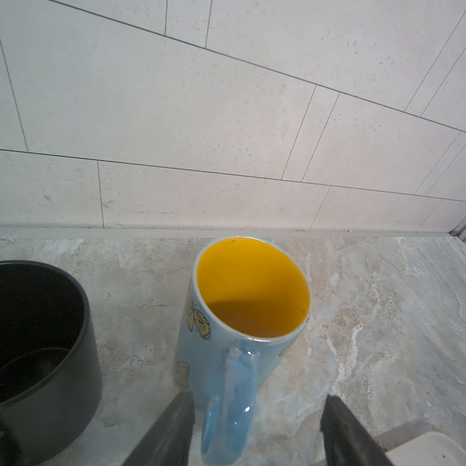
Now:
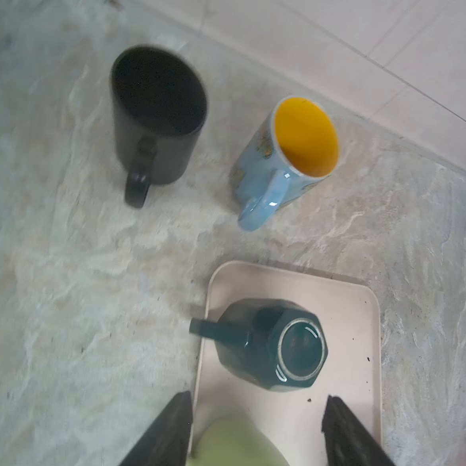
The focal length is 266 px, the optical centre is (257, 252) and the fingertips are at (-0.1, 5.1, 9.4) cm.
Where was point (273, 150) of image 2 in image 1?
[210, 323]
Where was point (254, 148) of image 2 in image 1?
[187, 327]
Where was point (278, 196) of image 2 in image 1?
[249, 389]
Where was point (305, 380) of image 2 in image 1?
out of view
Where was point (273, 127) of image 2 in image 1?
[198, 291]
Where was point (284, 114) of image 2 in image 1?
[213, 265]
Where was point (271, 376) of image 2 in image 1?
out of view
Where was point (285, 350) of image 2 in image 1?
out of view
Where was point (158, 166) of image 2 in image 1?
[29, 437]
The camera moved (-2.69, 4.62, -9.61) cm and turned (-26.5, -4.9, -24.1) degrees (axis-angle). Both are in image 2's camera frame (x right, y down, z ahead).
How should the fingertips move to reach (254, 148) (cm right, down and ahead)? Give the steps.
In image 1: (187, 327)
Lens distortion: small
With the camera's turn undone = (187, 327) rotated by (26.5, 4.9, 24.1) degrees = (212, 175)
Disparity in x = 212 - 254 = -42 px
Pixels from centre = 212 - 257 = -45 px
Depth = (focal length × move right - pixels from centre × move ahead) / disparity = (266 × (-2.69) - (-45) × (-9.61)) / (-42) = (-715.54 - 432.45) / (-42) = -1147.99 / (-42) = 27.3 cm
Right of the camera ≈ -0.3 cm
Down from the camera ≈ -10.1 cm
From the fingertips = (right, down, depth) - fingertips = (-0.3, -10.1, 27.3) - (-0.1, 5.1, 9.4) = (-0.2, -15.2, 17.9) cm
Between the fingers? no
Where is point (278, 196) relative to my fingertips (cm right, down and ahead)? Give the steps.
In image 1: (249, 389)
Lens distortion: small, but non-square pixels can throw off triangulation
Depth ≈ 25.6 cm
Right of the camera ≈ 2.0 cm
Down from the camera ≈ -5.0 cm
From the fingertips = (right, down, depth) - fingertips = (2.0, -5.0, 25.6) - (-0.1, 5.1, 9.4) = (2.1, -10.1, 16.2) cm
Between the fingers? no
